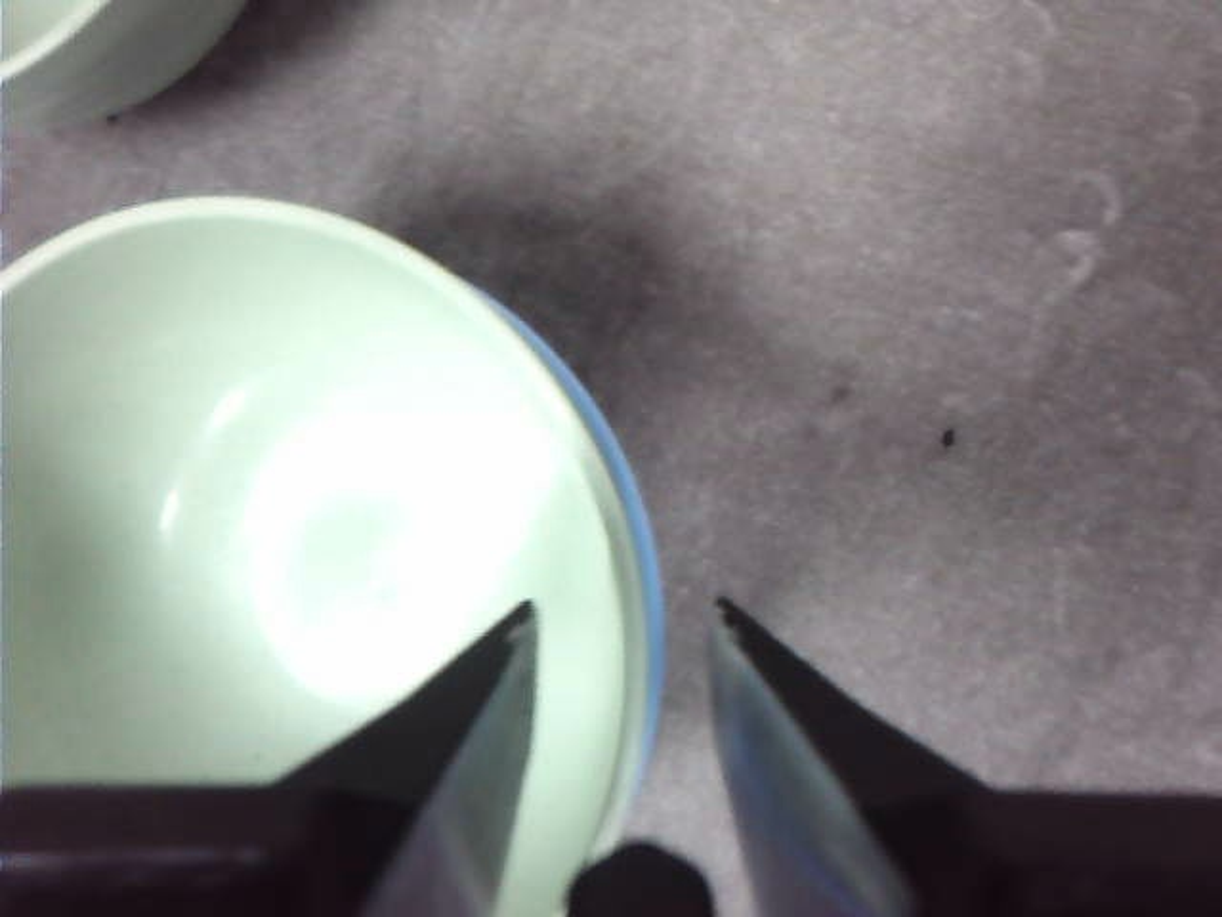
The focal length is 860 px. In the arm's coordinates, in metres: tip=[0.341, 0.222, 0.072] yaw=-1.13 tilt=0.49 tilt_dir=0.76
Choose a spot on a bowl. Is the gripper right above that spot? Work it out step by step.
Bowl: at (294, 459)
Spot straight below the gripper: (625, 621)
Error right in the picture ≈ -0.084 m
Error up in the picture ≈ 0.030 m
Picture right, in the arm's axes = (cos(yaw), sin(yaw)) = (cos(-1.13), sin(-1.13)) = (0.427, -0.904)
Picture up, in the arm's axes = (-sin(yaw), cos(yaw)) = (0.904, 0.427)
Move = error right · picture right + error up · picture up = -0.084 · (0.427, -0.904) + 0.030 · (0.904, 0.427) = (-0.009, 0.089) m
New position = tip + move = (0.341, 0.222) + (-0.009, 0.089) = (0.332, 0.311) m
Length of the move = √((-0.009)² + 0.089²) = 0.089 m
Lined up (within 0.02 m)? 0.089 ≥ 0.02, so no
